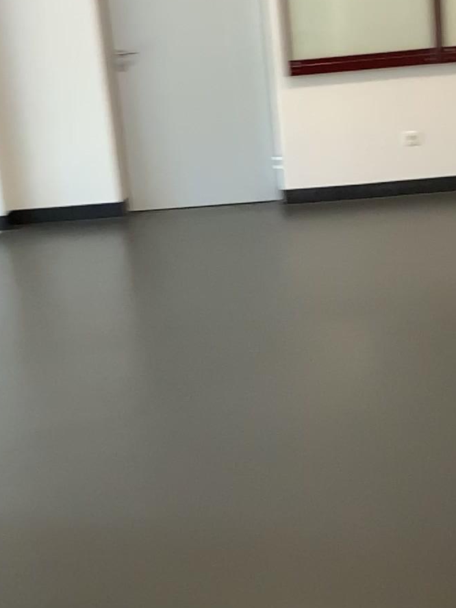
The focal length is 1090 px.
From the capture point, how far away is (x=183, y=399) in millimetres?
4016

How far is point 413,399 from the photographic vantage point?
150 inches

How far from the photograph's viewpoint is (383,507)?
3.16 metres

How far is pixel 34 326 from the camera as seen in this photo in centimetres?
486

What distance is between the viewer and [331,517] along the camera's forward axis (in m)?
3.14

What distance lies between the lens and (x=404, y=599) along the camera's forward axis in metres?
2.74

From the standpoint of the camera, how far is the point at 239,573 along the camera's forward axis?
2.92m
